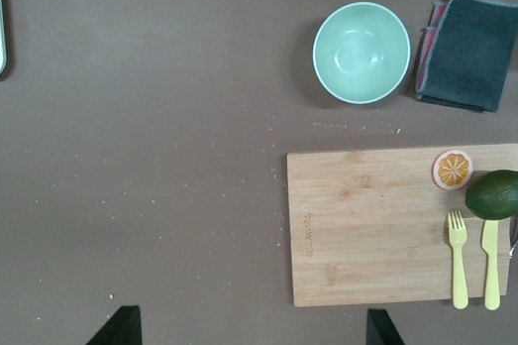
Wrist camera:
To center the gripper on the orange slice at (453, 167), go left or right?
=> right
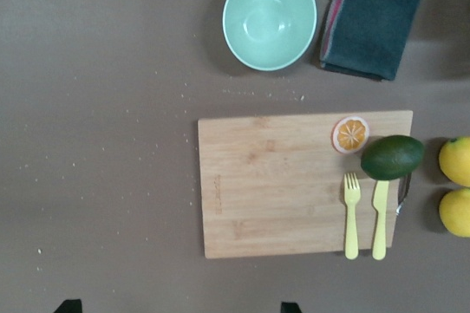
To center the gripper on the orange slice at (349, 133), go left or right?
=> right
